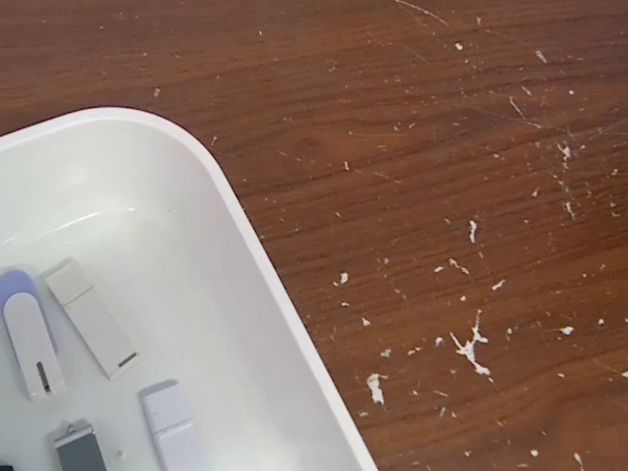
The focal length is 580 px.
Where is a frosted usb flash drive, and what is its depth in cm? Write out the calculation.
Location: (67, 281)
Endpoints: (60, 268), (125, 368)
Size in pixels = sqrt((125 - 60)**2 + (368 - 268)**2) = 119 px
Real size ~ 5.6 cm
Depth = focal length * real size / size in pixels = 580 * 5.6 / 119 = 27.3 cm
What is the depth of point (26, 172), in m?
0.258
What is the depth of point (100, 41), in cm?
33.9
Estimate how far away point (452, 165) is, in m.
0.349
